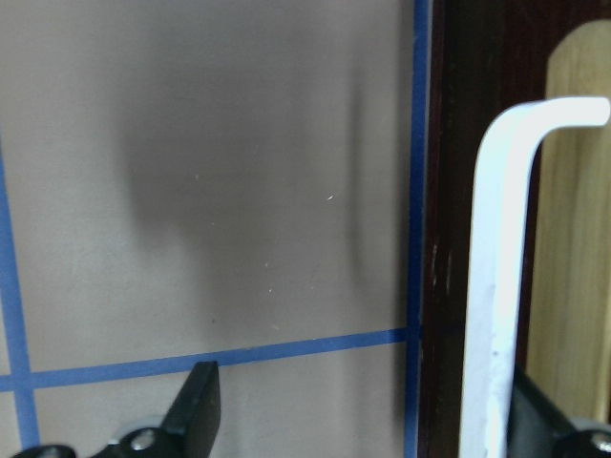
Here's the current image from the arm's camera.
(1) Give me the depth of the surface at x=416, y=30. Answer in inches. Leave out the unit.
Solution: 10.8
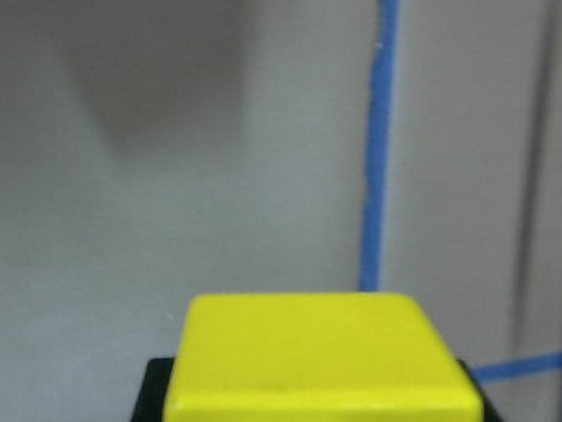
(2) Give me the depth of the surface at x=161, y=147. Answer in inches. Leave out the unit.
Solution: 11.1
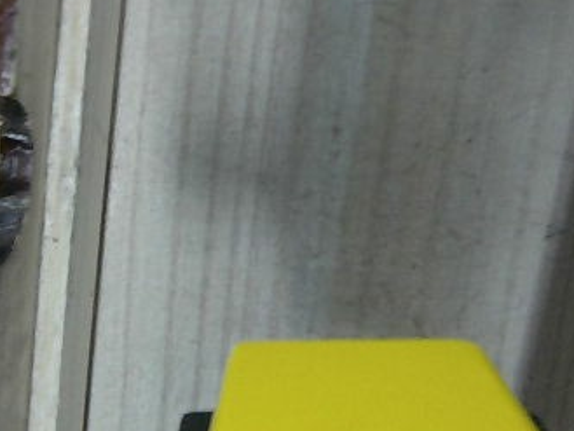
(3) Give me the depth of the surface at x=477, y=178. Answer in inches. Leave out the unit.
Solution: 10.3
